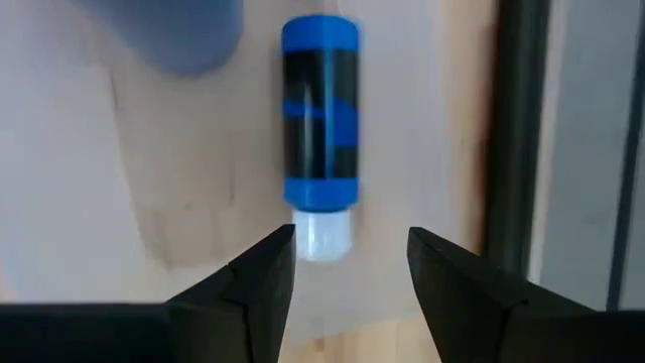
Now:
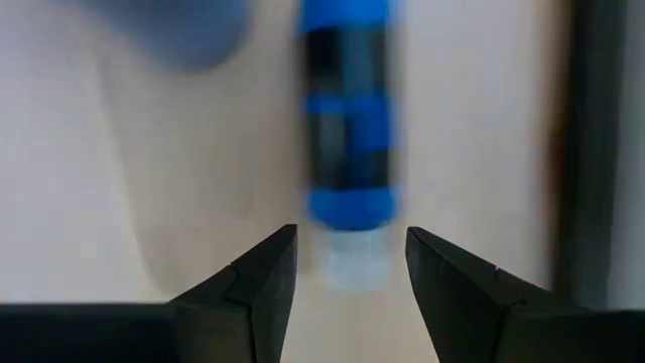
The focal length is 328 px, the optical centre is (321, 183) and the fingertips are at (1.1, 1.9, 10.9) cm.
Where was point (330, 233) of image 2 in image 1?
[307, 215]
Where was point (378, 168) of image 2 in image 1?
[348, 164]
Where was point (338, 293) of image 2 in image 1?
[313, 265]
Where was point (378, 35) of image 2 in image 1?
[351, 59]
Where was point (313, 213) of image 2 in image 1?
[291, 197]
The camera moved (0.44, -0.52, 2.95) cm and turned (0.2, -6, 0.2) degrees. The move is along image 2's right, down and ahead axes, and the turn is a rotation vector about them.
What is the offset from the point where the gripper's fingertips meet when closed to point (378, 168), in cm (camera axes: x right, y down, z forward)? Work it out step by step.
In image 1: (348, 164)
Lens distortion: small
With the camera's turn undone = (348, 164) rotated by (-0.2, 6, -0.2) degrees = (383, 165)
Disparity in x = 383 − 378 = 5 px, too small to triangulate
Depth by eye ≈ 10.6 cm
Right of the camera = (x − centre x) × depth ÷ focal length = (378 − 321) × 10.6 ÷ 328 = 1.8 cm
Down from the camera = (y − centre y) × depth ÷ focal length = (168 − 183) × 10.6 ÷ 328 = -0.5 cm
From the fingertips = (right, down, depth) − fingertips = (1.8, -0.5, 10.6) − (1.1, 1.9, 10.9) = (0.7, -2.4, -0.3) cm
Between the fingers? no
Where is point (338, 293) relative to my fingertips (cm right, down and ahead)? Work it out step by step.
In image 1: (313, 265)
Lens distortion: small
With the camera's turn undone = (313, 265) rotated by (-0.2, 6, -0.2) degrees = (348, 266)
Disparity in y = 266 − 293 = -27 px
Pixels from centre = 266 − 183 = 83 px
Depth = (focal length × move down − pixels from centre × move ahead) ÷ disparity = (328 × (-0.52) − 83 × 2.95) ÷ (-27) = (-170.56 − 244.85) ÷ (-27) = -415.41 ÷ (-27) = 15.4 cm
Right of the camera = (x − centre x) × depth ÷ focal length = (338 − 321) × 15.4 ÷ 328 = 0.8 cm
Down from the camera = (y − centre y) × depth ÷ focal length = (293 − 183) × 15.4 ÷ 328 = 5.2 cm
From the fingertips = (right, down, depth) − fingertips = (0.8, 5.2, 15.4) − (1.1, 1.9, 10.9) = (-0.3, 3.3, 4.5) cm
Between the fingers? no
